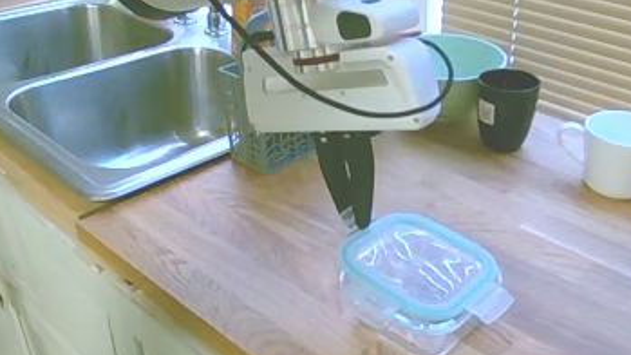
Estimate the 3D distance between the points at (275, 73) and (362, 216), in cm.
15.7
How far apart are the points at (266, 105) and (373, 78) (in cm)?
13.0
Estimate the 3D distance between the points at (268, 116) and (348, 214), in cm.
12.2
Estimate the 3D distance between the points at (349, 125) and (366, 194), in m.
0.074
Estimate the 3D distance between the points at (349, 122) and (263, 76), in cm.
10.4
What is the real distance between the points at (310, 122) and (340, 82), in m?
0.055
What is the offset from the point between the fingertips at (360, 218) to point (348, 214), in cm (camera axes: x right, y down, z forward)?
-1.2, -0.4, -0.7
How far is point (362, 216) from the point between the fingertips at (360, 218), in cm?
1.5
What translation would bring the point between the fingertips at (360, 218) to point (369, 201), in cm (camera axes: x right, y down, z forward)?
0.9, -1.6, -0.9
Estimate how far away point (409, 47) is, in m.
0.588
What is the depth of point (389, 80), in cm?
59.7
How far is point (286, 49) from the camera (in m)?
0.620
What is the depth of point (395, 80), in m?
0.592
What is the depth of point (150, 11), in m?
0.582
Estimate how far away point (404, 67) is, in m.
0.578
